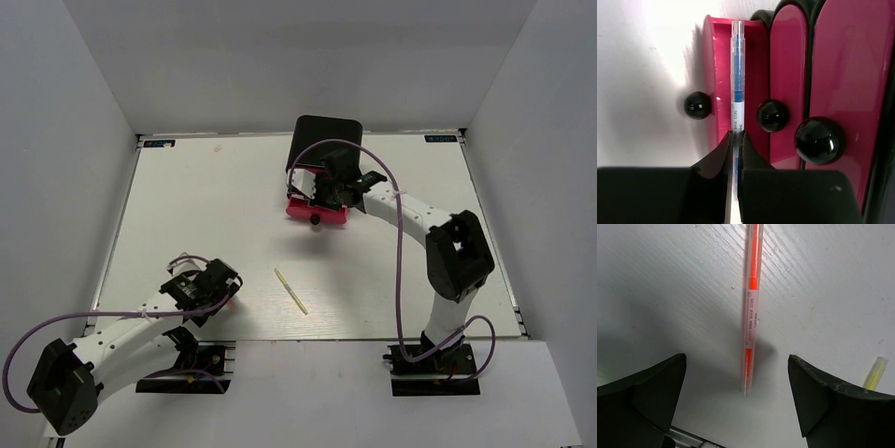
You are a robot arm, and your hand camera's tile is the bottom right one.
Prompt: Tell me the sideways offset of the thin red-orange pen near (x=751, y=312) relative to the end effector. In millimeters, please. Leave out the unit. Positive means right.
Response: 12

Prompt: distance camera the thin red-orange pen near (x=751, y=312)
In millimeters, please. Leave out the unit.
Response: 143

